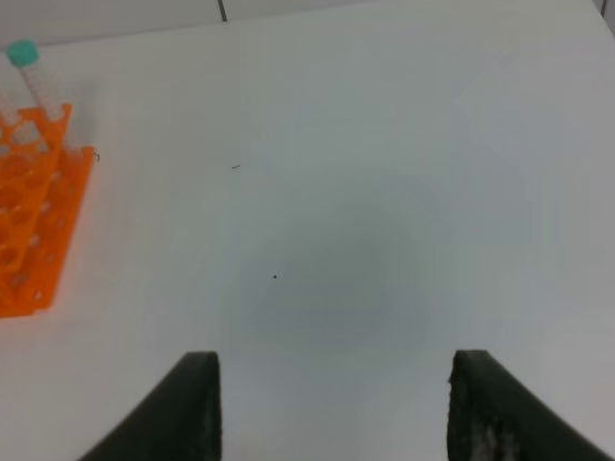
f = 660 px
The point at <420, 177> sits 50.7 cm from the camera.
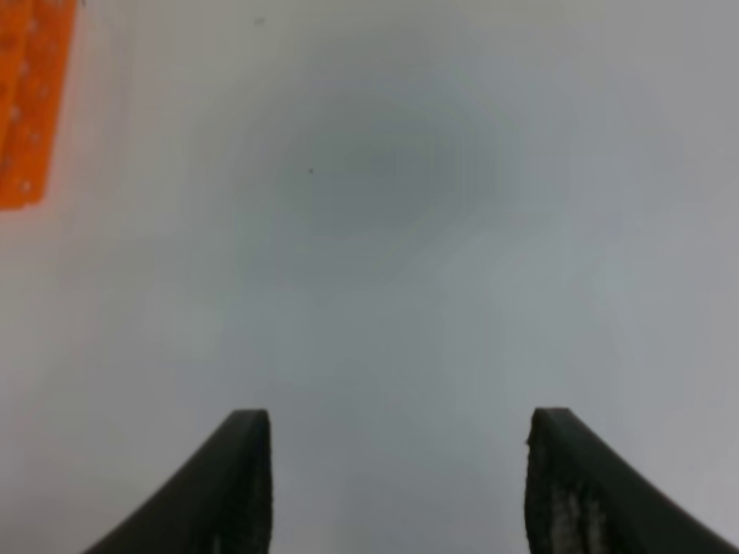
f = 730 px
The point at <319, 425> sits 37.8 cm from the camera.
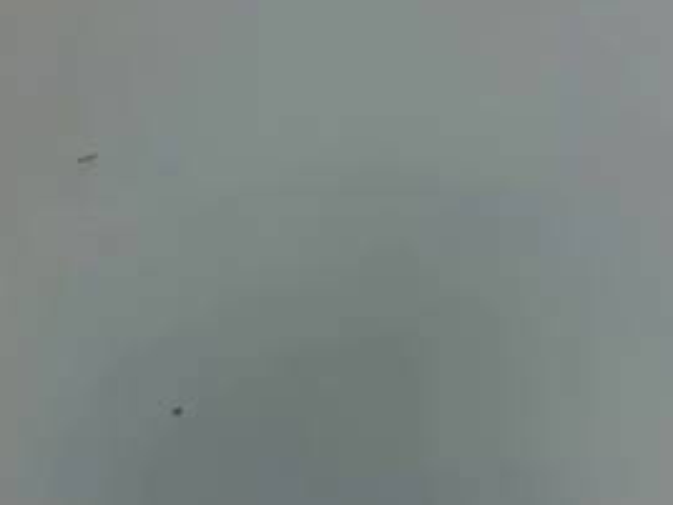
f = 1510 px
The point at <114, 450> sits 45.2 cm from the camera.
